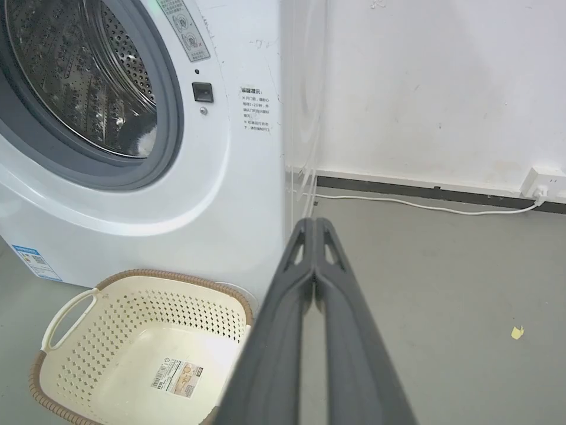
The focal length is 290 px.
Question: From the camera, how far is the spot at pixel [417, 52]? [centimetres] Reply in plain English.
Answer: From where the picture was taken, the spot at pixel [417, 52] is about 68.4 centimeters away.

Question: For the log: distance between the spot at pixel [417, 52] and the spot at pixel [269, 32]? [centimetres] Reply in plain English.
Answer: The Euclidean distance from the spot at pixel [417, 52] to the spot at pixel [269, 32] measures 59.3 centimeters.

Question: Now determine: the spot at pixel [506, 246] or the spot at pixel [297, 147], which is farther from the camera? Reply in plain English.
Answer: Comparing the spot at pixel [297, 147] and the spot at pixel [506, 246], the more distant object is the spot at pixel [506, 246].

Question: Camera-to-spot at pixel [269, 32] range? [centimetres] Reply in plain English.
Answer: By my estimate, the spot at pixel [269, 32] is 26.6 centimeters from the camera.

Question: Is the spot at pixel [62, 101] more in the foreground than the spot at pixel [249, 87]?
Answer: no

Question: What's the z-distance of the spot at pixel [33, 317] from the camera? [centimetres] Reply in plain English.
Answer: The camera sees the spot at pixel [33, 317] at a depth of 66.3 centimeters.

